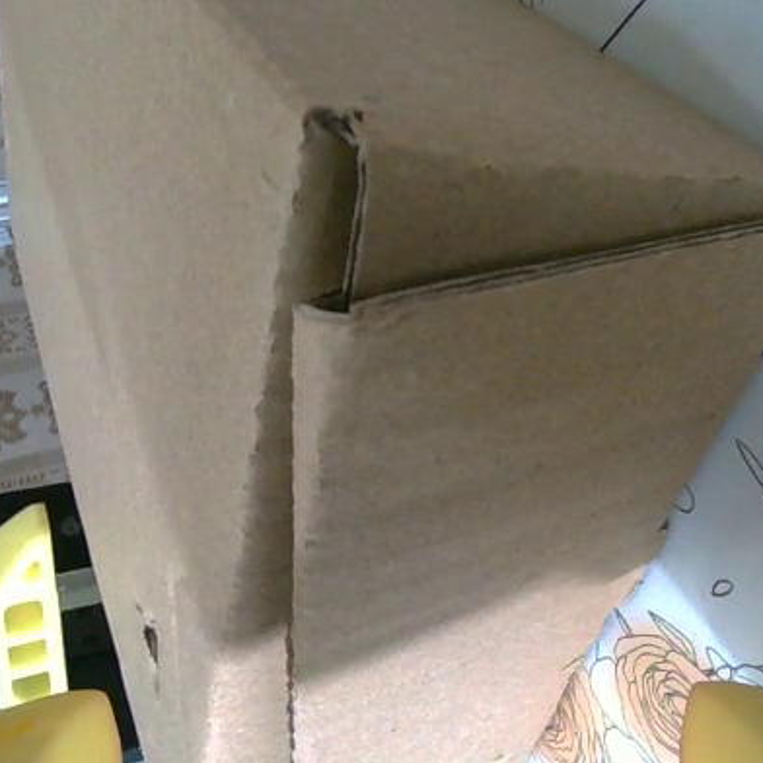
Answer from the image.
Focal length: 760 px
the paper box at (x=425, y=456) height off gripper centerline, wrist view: 0.04 meters up
